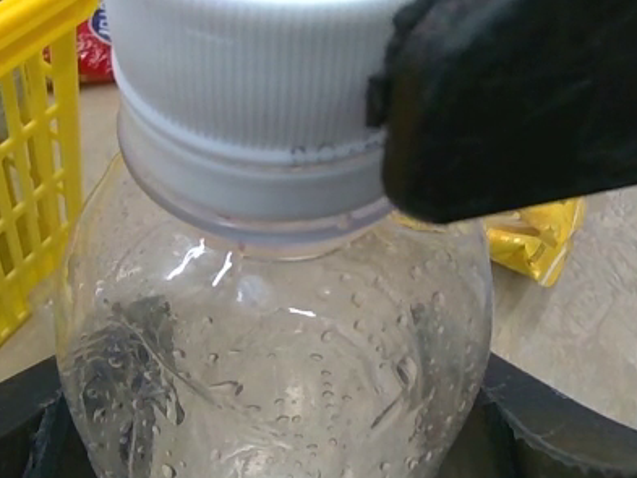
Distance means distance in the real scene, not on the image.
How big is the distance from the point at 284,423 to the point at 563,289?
1.573 ft

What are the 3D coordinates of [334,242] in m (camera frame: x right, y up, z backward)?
(0.002, 0.000, -0.062)

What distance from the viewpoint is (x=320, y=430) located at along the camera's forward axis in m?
0.067

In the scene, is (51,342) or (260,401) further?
(51,342)

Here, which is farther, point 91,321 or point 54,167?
point 54,167

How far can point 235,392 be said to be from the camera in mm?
66

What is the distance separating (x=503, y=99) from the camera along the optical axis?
0.040 m

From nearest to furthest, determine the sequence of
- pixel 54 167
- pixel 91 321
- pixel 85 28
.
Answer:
pixel 91 321 → pixel 54 167 → pixel 85 28

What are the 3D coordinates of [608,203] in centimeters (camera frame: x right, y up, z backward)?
(26.2, 3.2, -56.5)

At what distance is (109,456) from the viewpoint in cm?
7.9

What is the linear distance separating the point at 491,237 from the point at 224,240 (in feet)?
1.360

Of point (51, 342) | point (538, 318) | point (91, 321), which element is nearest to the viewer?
point (91, 321)

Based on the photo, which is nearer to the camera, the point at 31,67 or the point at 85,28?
the point at 31,67

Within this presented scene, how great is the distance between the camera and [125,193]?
0.232 ft

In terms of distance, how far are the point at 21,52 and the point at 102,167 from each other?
0.259m

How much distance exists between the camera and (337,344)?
0.065 m

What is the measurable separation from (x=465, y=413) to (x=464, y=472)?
12mm

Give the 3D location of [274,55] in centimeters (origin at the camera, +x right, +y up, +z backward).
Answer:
(-0.3, 1.3, -4.3)

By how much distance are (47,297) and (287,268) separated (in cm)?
38.3

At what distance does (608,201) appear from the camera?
1.855 feet

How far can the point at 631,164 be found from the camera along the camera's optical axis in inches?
1.72

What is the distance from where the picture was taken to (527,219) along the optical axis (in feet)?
1.646
